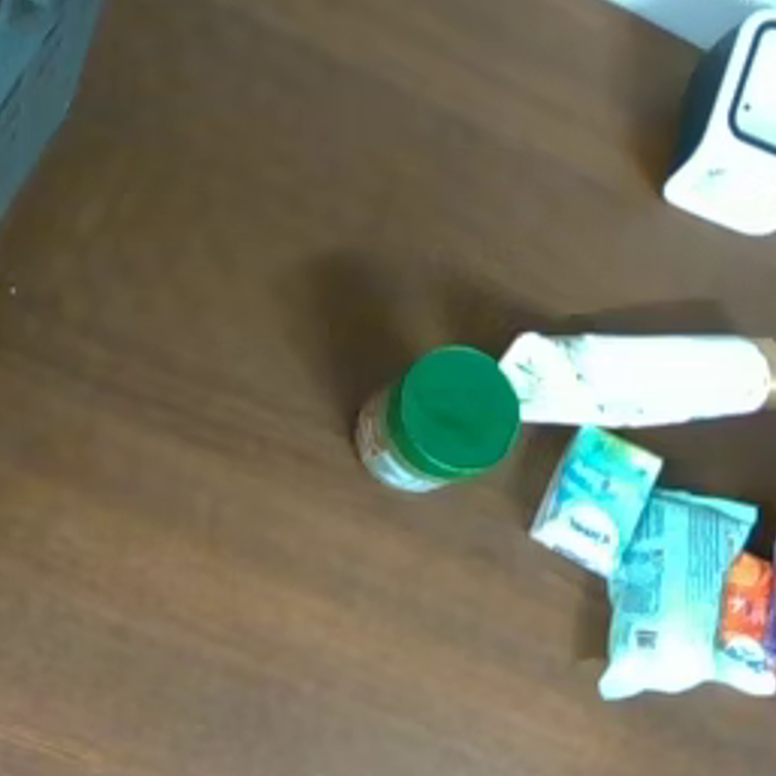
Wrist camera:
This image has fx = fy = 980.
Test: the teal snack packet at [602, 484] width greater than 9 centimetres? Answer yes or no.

no

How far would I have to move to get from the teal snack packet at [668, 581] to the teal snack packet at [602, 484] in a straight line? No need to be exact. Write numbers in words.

seven centimetres

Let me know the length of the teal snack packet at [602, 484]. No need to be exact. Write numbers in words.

eight centimetres

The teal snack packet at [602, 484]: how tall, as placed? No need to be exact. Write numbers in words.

three centimetres

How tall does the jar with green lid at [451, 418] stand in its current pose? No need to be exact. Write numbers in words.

nine centimetres

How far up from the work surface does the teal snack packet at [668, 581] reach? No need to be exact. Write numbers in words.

four centimetres

